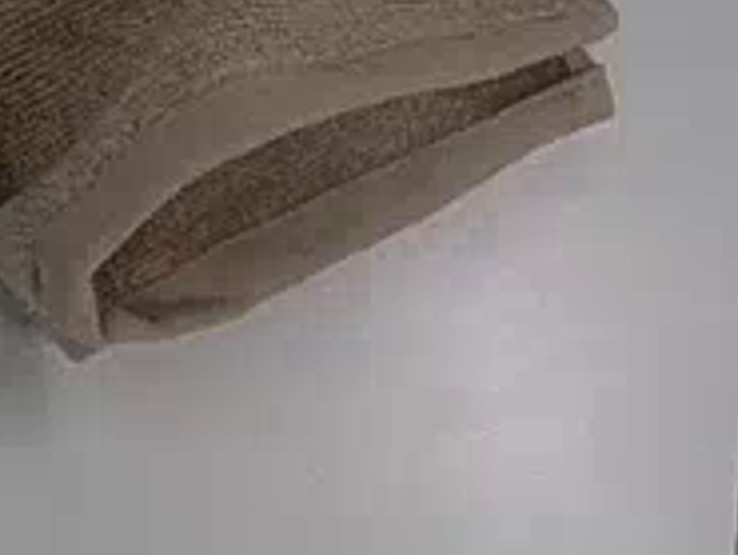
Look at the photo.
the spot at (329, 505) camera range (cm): 24.5
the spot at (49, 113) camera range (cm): 19.1
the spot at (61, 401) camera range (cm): 20.9
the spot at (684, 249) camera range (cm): 28.8
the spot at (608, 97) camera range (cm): 25.0
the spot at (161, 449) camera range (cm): 22.2
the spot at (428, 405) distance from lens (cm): 25.5
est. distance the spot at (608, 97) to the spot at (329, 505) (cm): 13.8
